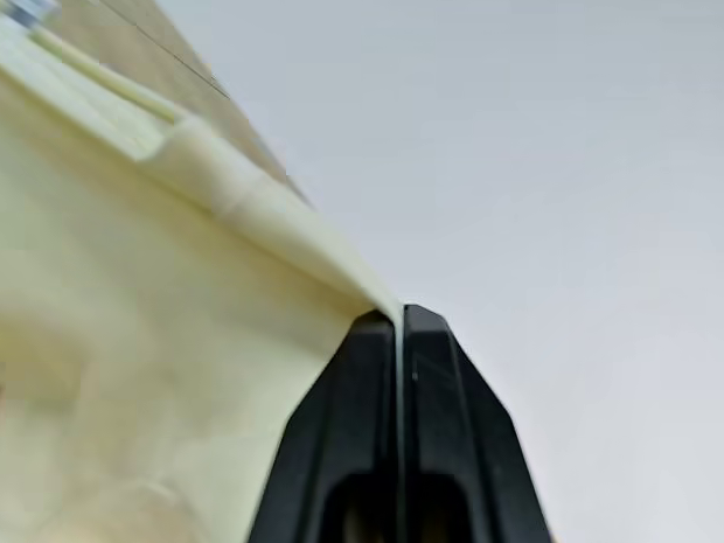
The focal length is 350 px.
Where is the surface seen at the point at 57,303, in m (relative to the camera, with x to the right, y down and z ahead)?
(-0.113, 0.012, 0.133)

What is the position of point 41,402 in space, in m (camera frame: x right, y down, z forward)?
(-0.120, 0.049, 0.132)

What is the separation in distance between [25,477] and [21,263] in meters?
0.077

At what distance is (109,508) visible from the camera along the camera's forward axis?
0.439 feet

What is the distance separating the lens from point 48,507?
0.414 ft

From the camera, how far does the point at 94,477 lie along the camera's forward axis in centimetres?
13.2

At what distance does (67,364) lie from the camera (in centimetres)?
13.4

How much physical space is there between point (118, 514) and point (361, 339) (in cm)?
14.0

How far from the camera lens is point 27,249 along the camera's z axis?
133mm

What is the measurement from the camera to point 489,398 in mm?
61

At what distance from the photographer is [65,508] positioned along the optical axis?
129mm

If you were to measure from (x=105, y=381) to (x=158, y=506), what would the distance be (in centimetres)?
5.3

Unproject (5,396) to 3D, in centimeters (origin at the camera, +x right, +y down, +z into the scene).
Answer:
(-13.0, 4.6, 12.8)

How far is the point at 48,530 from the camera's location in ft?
0.413

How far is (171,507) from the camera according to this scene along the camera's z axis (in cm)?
13.5

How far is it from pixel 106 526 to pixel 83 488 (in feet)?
0.060

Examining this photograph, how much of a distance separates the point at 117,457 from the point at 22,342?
0.177 ft
